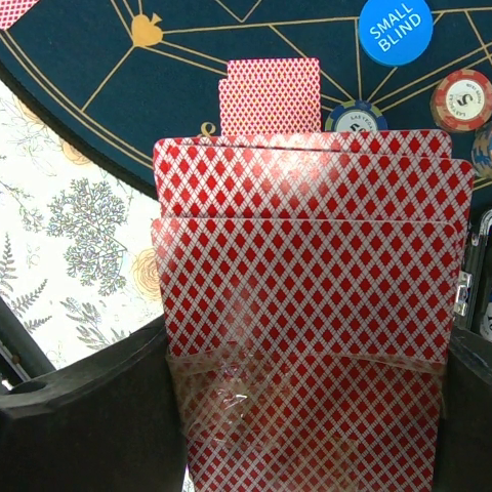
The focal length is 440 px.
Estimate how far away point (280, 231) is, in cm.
9.2
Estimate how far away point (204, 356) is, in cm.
10.2
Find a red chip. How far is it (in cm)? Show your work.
Location: (463, 96)
Opposite edges: (462, 70), (462, 131)
Apparent size = 131 - 70 = 61 px
Real size ≈ 4.0 cm
Depth = focal length · real size / apparent size = 440 · 4.0 / 61 = 28.9 cm
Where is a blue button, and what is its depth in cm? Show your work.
Location: (394, 19)
Opposite edges: (360, 33), (432, 33)
Apparent size = 432 - 360 = 72 px
Real size ≈ 4.8 cm
Depth = focal length · real size / apparent size = 440 · 4.8 / 72 = 29.3 cm
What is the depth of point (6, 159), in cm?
31.2
